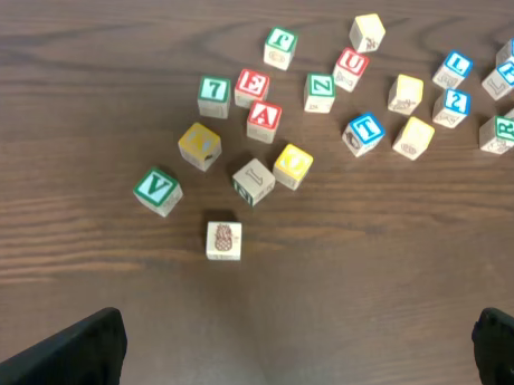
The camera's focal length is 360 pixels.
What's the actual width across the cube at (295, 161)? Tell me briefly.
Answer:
Looks like 32 millimetres.
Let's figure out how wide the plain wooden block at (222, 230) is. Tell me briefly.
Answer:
30 millimetres wide.
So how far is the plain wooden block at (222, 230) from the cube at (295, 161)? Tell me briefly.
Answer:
Just about 98 millimetres.
